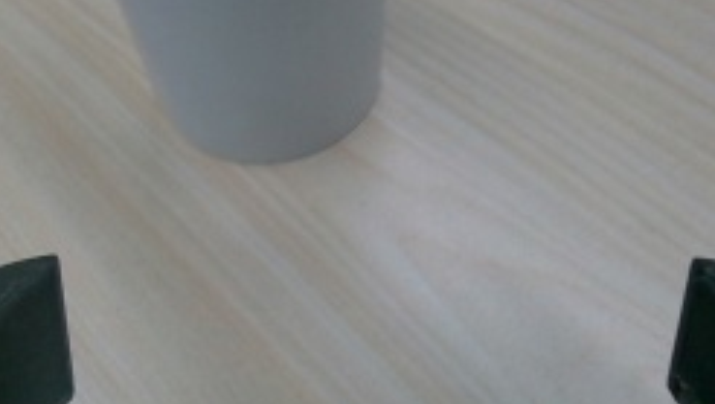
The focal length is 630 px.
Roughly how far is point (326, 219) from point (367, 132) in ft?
0.125

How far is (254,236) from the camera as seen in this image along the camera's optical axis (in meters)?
0.197

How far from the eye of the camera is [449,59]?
0.240 metres

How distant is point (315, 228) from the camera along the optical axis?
0.199 m

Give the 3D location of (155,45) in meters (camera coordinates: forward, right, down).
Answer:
(0.181, -0.058, -0.045)

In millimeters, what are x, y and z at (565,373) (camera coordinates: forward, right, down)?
(175, 57, 47)

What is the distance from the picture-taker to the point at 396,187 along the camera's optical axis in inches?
8.19

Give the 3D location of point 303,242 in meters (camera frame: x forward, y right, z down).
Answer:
(0.196, -0.017, 0.013)

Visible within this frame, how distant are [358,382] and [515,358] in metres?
0.044

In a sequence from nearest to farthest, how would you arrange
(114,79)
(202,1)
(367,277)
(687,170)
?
(202,1) → (367,277) → (687,170) → (114,79)

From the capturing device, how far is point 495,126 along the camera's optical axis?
222 mm

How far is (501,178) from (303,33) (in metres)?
0.081

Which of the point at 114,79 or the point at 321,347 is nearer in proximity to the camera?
the point at 321,347

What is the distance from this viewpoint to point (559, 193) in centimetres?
20.7

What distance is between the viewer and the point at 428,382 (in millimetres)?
173

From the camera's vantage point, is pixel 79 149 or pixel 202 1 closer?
pixel 202 1

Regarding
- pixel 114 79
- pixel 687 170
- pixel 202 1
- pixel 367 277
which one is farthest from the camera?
pixel 114 79

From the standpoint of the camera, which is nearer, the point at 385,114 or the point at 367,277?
the point at 367,277

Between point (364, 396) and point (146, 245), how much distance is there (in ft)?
0.271

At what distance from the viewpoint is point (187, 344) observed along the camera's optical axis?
177 mm

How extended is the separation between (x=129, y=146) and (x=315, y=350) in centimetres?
9.9

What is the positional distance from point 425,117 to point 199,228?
8.7cm

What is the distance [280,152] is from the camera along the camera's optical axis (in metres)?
0.208
